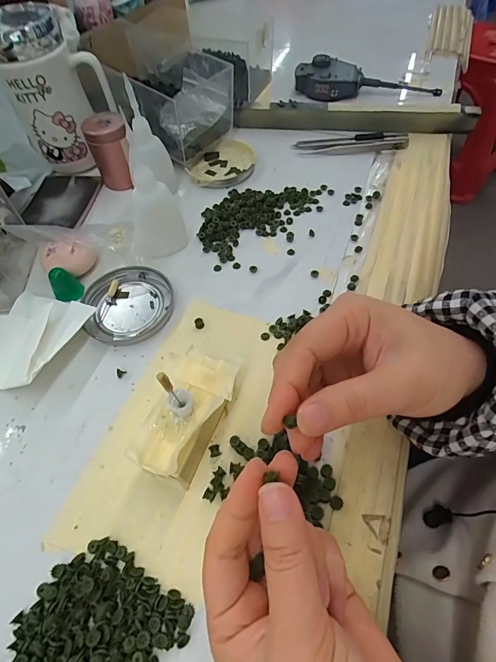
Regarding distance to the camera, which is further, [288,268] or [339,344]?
[288,268]

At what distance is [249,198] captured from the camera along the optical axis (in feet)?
1.262

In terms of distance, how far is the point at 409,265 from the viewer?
1.068ft

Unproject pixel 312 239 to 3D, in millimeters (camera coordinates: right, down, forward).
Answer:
(62, -88, 356)

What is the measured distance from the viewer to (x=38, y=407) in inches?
10.88

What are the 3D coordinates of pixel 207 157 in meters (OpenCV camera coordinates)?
(-0.049, -0.207, 0.442)

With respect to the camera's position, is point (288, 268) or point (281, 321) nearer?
point (281, 321)

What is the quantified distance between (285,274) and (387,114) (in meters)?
0.253

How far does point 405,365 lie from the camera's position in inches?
7.12

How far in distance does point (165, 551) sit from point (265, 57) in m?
0.584

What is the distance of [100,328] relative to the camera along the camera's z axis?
312 millimetres

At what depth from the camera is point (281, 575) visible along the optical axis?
143 mm

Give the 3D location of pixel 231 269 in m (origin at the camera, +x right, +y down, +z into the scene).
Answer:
(-0.015, -0.057, 0.342)

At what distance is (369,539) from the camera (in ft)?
0.715

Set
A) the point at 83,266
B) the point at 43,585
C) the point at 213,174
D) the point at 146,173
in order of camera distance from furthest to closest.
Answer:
the point at 213,174 > the point at 83,266 > the point at 146,173 > the point at 43,585

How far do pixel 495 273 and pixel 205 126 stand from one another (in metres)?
1.478

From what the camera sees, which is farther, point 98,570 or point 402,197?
point 402,197

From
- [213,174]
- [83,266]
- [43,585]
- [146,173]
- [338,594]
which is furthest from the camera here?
[213,174]

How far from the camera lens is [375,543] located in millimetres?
217

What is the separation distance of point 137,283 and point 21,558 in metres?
0.216

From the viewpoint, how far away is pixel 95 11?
1.553 feet

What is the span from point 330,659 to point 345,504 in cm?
10.3
